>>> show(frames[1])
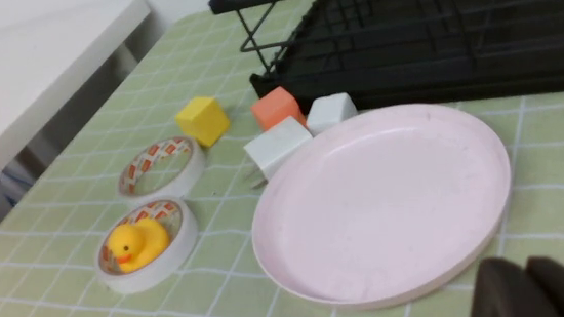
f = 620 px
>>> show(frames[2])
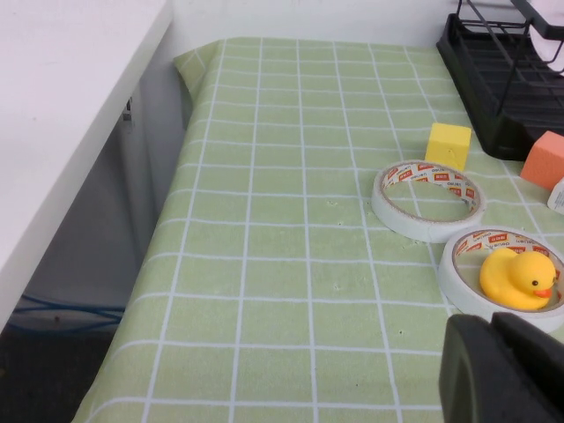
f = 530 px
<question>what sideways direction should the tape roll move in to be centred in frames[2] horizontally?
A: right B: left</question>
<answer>B: left</answer>
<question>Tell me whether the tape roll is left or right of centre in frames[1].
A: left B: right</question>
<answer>A: left</answer>
